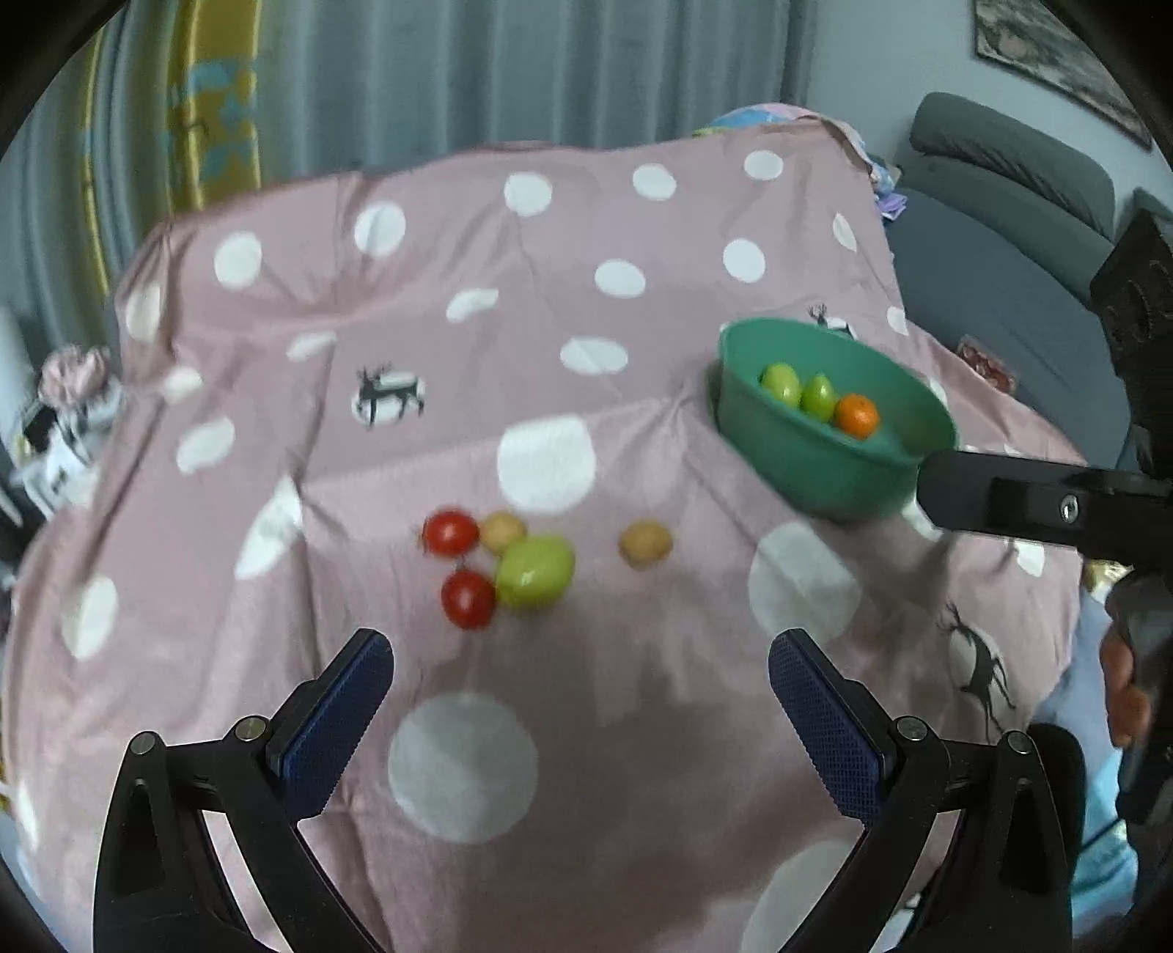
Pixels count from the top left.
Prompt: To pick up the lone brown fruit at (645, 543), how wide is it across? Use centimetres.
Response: roughly 3.0 centimetres

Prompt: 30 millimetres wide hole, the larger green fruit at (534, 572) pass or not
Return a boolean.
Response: False

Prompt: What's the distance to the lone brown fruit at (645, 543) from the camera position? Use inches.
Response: 9.6 inches or so.

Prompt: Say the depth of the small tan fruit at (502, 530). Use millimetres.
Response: It's 245 millimetres away.

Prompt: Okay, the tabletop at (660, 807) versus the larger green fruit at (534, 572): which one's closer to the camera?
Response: Closer: the tabletop

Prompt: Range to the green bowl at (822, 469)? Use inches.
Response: It's 9.8 inches away.

